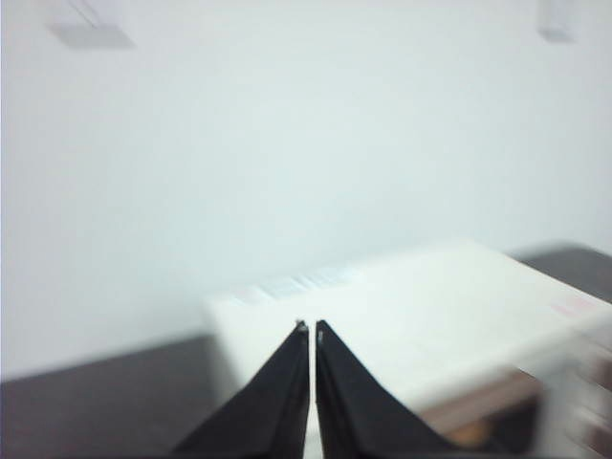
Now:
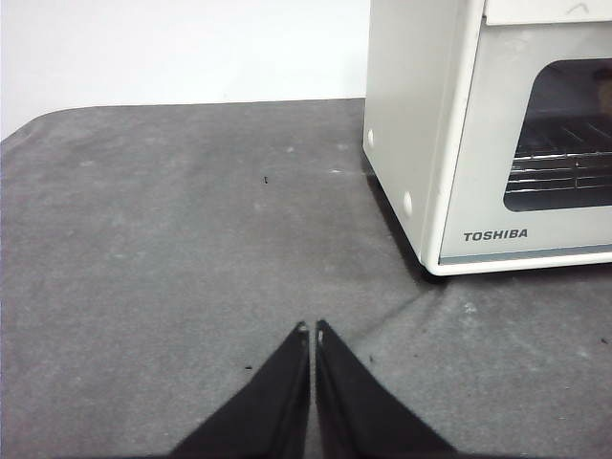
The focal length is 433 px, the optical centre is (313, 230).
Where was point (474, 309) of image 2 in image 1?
out of view
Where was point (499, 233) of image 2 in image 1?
out of view
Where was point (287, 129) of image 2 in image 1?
[147, 392]
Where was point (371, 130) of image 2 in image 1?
hidden
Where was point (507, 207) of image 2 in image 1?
out of view
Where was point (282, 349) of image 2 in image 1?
on the gripper
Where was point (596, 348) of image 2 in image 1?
out of view
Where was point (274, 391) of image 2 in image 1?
on the gripper
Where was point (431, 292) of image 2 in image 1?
out of view
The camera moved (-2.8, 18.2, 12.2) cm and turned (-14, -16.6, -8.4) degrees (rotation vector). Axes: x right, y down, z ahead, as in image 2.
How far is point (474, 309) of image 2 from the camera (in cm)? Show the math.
Same point in image 1: out of view, so can't triangulate
Estimated depth ≈ 29.7 cm
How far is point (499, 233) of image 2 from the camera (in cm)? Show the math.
Same point in image 1: out of view, so can't triangulate
Estimated depth ≈ 27.6 cm
